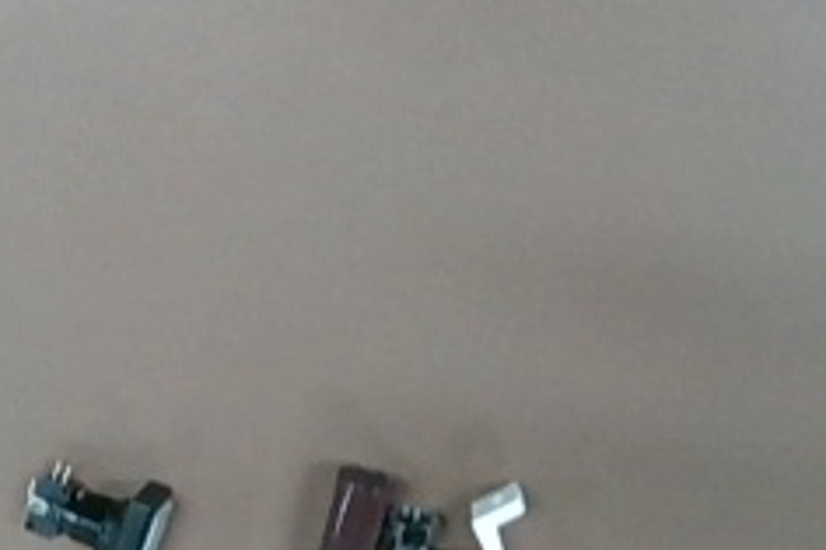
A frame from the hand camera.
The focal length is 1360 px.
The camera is 63.1 cm above the table.
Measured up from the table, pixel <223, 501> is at 0.0 cm.
